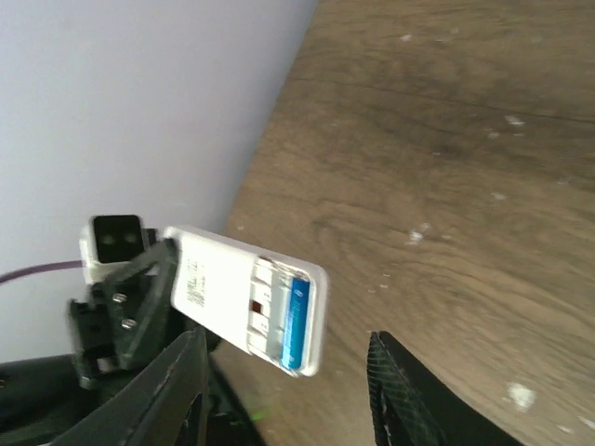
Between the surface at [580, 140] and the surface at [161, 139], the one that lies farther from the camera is the surface at [161, 139].
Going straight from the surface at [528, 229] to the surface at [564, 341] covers 9.0 cm.
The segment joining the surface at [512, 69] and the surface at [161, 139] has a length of 49.4 cm.
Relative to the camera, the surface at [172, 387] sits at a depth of 6.9 cm.
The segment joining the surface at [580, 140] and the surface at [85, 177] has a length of 61.1 cm.
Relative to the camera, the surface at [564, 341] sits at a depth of 26.9 cm.
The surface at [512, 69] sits 33.8 cm from the camera.
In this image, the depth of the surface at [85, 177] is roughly 55.2 cm.
